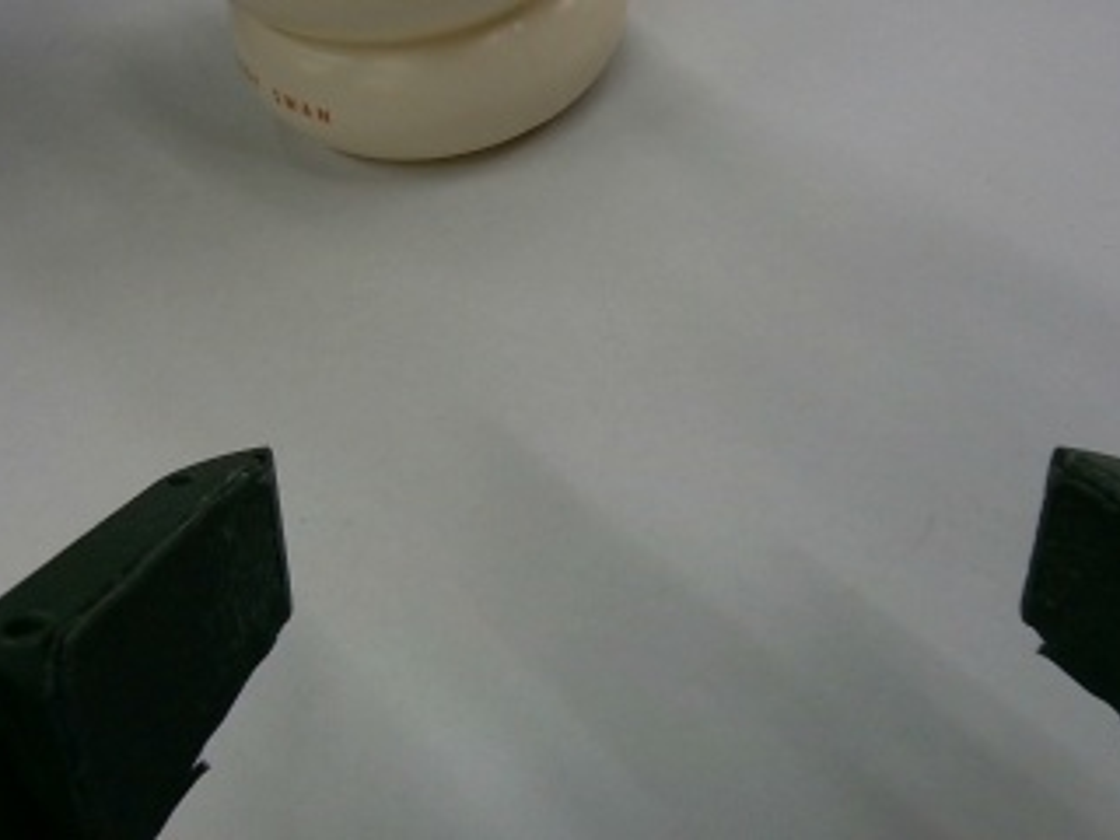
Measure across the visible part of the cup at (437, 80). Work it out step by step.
Physical span ≈ 8.3 cm
Opposite edges: (250, 80), (596, 80)
Apparent span = 596 − 250 = 346 px
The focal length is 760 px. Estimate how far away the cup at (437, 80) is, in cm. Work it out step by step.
Depth = focal length × physical span ÷ apparent span = 760 × 8.3 ÷ 346 = 18.2 cm
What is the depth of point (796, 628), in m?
0.126
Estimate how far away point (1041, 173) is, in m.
0.175
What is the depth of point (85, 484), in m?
0.152
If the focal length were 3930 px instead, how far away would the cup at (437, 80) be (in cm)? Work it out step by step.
Depth = focal length × physical span ÷ apparent span = 3930 × 8.3 ÷ 346 = 94.3 cm
